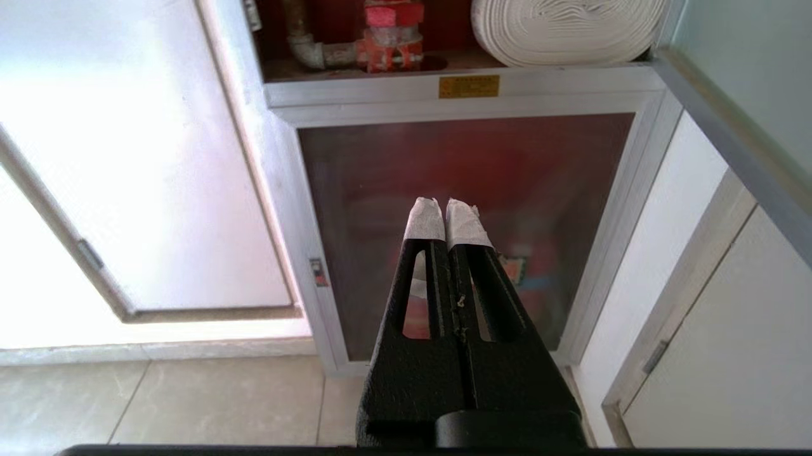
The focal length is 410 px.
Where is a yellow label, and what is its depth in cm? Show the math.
Location: (472, 86)
Opposite edges: (439, 87), (499, 85)
Size in the image = √((499 - 439)² + (87 - 85)²) = 60 px
Real size ≈ 9.2 cm
Distance from the camera = focal length · real size / size in the image = 410 · 9.2 / 60 = 62.9 cm
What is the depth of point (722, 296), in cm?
61.9
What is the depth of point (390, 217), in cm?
79.5
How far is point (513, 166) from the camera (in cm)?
72.8
